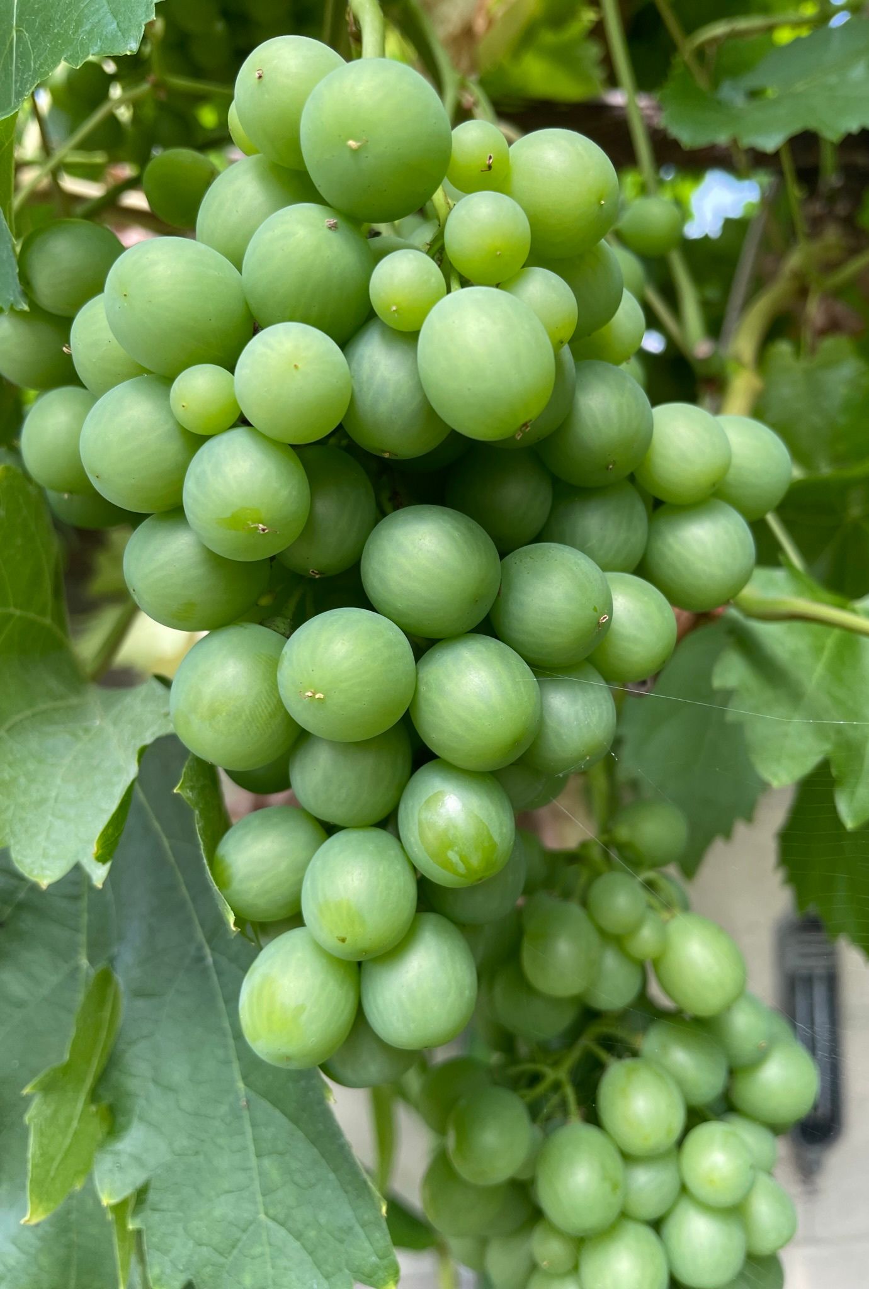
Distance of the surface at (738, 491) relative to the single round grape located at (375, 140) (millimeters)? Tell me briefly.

84 mm or so.

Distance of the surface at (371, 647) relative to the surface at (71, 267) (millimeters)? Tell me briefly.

80 mm or so.

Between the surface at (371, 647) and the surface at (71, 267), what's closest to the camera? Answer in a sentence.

I'd say the surface at (371, 647).

